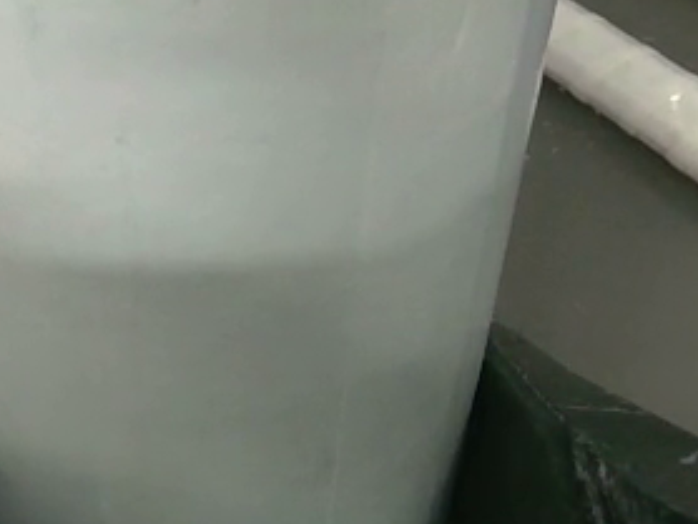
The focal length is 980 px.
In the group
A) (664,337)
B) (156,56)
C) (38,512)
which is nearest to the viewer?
(156,56)

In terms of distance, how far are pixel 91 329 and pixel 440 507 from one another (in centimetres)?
5.3

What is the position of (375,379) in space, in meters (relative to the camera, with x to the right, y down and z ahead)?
(0.002, 0.010, 0.090)

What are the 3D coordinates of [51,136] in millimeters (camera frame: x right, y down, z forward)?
(-23, -10, 73)

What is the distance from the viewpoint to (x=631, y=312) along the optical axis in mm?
338

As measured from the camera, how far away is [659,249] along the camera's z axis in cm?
33.9

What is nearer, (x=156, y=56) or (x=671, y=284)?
(x=156, y=56)

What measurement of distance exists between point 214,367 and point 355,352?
0.49 inches

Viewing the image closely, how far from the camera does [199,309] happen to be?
8.0 centimetres

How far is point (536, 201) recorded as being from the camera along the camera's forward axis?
0.360 m

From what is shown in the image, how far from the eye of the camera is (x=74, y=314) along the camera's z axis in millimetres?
81

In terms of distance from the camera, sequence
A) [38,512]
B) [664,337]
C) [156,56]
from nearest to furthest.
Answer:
1. [156,56]
2. [38,512]
3. [664,337]

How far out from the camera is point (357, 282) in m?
0.082

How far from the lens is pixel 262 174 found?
73 millimetres

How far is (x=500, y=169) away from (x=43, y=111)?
40 mm

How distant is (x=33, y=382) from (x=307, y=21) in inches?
1.71

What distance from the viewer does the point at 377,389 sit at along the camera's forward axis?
0.092 m

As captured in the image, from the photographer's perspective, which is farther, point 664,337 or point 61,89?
point 664,337

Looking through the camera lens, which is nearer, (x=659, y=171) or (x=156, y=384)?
(x=156, y=384)

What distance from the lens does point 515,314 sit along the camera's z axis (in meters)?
0.353

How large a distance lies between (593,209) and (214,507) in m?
0.278

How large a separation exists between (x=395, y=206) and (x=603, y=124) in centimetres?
29.3

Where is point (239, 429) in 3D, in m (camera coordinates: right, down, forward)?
(-0.010, 0.015, 0.088)
